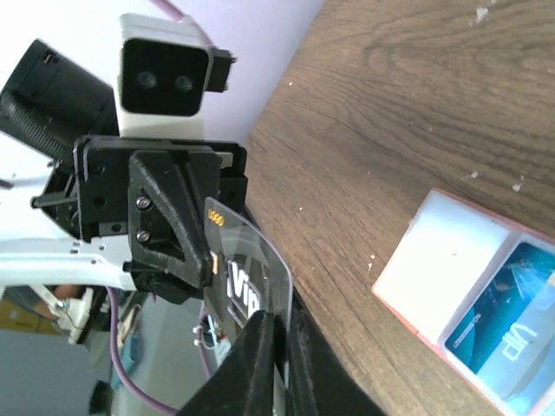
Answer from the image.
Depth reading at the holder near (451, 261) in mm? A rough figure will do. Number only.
239
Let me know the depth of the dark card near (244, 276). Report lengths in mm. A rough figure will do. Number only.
116
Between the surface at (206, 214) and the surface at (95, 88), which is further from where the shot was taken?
surface at (95, 88)
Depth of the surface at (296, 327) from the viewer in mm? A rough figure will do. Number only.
81
